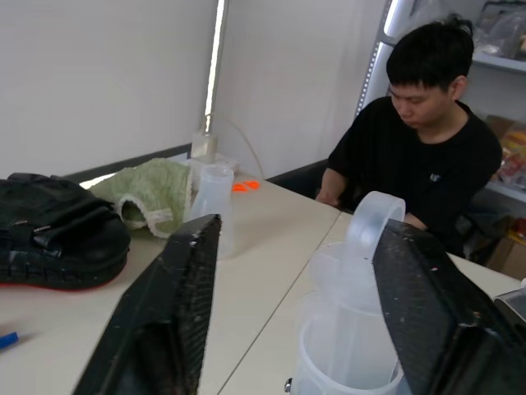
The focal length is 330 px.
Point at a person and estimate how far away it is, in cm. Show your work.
Pixel: (426, 140)
Opposite edges: (372, 101), (501, 159)
Size in pixels = sqrt((501 - 372)^2 + (159 - 101)^2) = 141 px
Actual size ≈ 38.8 cm
Distance = focal length * actual size / size in pixels = 330 * 38.8 / 141 = 90.8 cm
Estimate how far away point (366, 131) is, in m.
1.012
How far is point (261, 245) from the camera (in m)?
0.539
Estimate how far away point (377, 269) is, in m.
0.092
